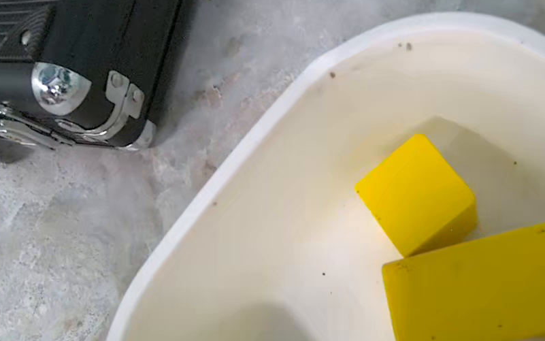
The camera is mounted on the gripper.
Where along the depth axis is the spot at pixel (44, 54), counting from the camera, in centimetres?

roughly 19.8 cm

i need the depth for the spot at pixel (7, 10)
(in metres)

roughly 0.223 m

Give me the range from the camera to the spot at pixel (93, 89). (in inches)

roughly 8.1 in

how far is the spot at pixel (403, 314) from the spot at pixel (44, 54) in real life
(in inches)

roughly 6.7 in

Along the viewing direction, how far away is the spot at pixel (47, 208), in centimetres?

roughly 26.7 cm

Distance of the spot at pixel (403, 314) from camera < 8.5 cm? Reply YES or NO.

NO

